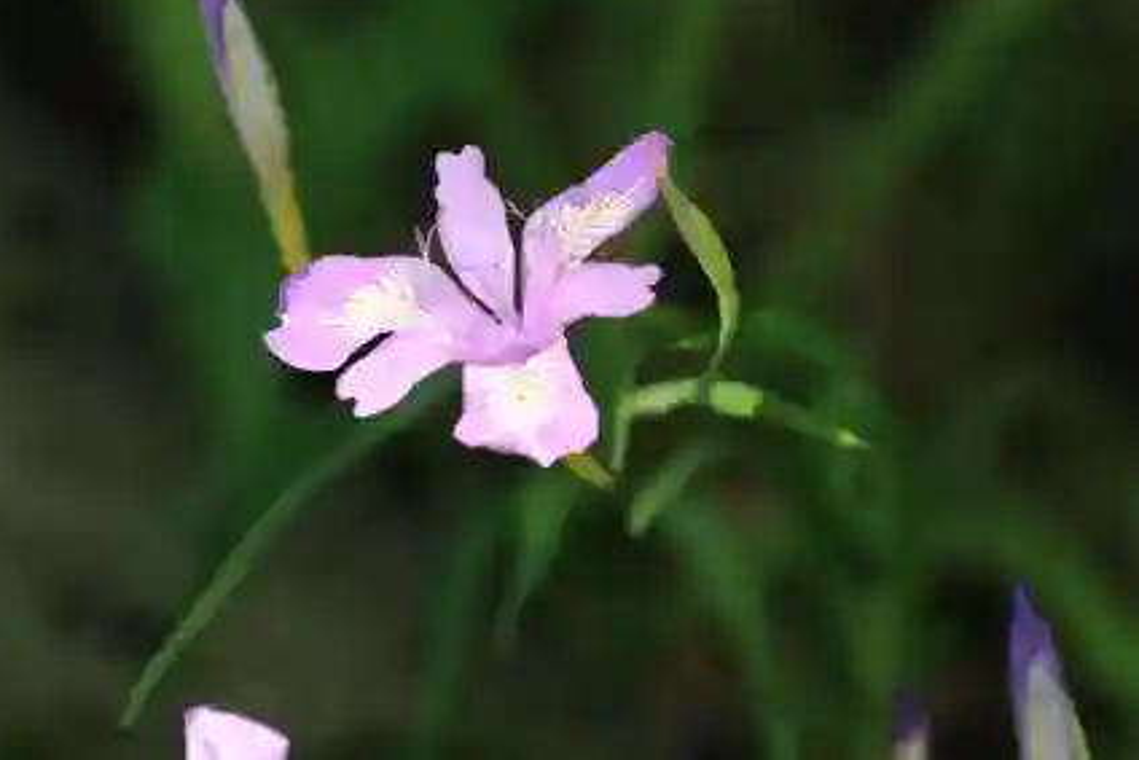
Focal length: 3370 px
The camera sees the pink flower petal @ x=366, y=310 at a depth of 46.6 centimeters.
